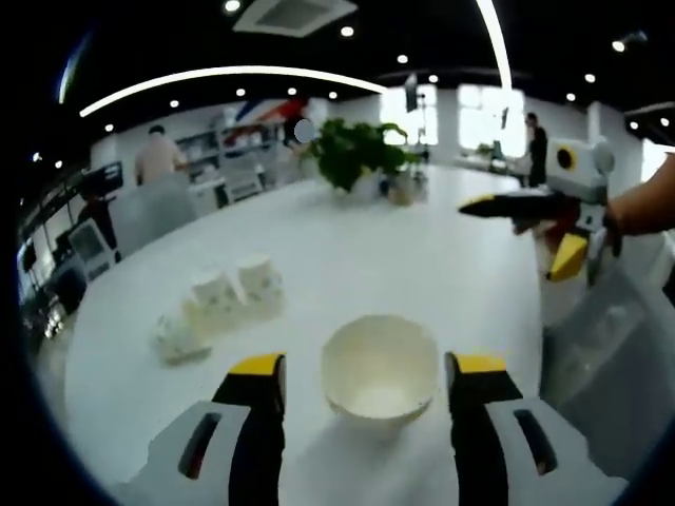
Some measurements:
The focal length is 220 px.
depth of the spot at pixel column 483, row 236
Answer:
49 cm
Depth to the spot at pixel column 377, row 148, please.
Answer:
62 cm
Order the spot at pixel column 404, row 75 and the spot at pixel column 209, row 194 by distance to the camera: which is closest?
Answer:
the spot at pixel column 209, row 194
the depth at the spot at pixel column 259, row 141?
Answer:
451 cm
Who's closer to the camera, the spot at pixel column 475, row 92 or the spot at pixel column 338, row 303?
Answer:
the spot at pixel column 338, row 303
